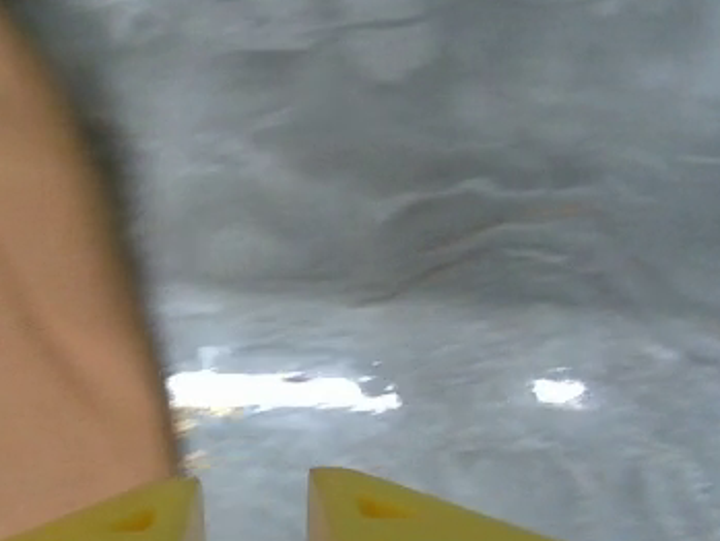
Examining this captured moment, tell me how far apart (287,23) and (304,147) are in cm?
1.8

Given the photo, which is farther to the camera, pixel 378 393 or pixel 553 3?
pixel 378 393

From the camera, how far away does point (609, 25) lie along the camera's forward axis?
110 mm

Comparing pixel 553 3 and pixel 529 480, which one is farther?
pixel 529 480

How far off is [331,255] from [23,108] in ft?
0.165

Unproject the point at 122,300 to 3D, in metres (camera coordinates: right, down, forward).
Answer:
(-0.037, 0.005, 0.122)

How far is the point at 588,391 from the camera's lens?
0.424ft

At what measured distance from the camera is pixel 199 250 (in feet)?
0.397

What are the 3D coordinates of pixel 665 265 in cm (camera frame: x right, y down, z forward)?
(4.3, -0.1, 12.2)

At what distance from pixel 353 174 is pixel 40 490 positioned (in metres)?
0.076

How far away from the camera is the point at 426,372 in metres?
0.128

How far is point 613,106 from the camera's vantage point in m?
0.114

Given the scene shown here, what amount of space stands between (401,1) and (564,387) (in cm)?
6.3

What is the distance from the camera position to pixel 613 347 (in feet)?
0.416

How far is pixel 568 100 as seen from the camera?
11.4cm

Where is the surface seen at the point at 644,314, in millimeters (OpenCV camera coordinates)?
(41, 6, 125)

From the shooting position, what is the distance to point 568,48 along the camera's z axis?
0.111m

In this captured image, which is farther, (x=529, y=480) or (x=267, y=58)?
(x=529, y=480)

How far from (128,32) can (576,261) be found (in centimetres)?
7.2

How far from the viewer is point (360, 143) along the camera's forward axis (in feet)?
0.379

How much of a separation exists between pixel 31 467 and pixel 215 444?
3.2 centimetres
